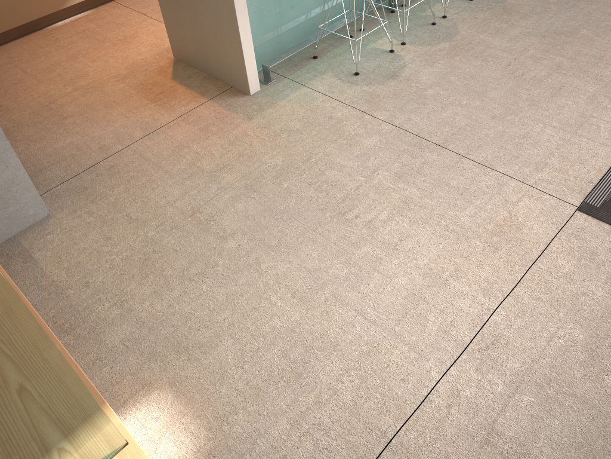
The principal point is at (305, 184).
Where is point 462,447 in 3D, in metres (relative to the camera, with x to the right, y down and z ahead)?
(0.47, 0.79, 1.58)

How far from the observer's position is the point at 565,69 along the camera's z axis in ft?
10.1

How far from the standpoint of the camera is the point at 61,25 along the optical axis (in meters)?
4.15

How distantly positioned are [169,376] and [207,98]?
5.84ft

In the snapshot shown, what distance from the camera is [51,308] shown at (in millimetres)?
2097

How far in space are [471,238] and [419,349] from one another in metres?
0.58

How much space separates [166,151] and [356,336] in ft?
4.87

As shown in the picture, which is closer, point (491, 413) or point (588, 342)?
point (491, 413)

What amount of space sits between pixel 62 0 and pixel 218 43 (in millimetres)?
1828

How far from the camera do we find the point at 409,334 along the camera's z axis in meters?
1.88

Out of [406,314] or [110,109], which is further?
[110,109]

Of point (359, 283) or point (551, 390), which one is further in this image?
point (359, 283)

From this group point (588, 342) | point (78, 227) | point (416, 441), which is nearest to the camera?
point (416, 441)

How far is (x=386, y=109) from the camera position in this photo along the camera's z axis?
2929 mm

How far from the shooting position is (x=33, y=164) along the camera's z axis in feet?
9.25

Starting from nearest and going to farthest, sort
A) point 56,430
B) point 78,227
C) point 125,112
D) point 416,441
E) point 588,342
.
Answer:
point 56,430, point 416,441, point 588,342, point 78,227, point 125,112

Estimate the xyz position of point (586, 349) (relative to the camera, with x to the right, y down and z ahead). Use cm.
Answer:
(95, 56, 178)

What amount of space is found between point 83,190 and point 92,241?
377mm

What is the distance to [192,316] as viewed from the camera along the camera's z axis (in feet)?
6.61

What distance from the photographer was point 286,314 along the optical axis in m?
1.99

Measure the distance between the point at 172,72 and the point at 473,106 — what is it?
1.90m

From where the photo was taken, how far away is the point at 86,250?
2316 millimetres

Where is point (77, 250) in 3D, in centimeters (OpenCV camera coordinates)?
(-100, 29, 232)
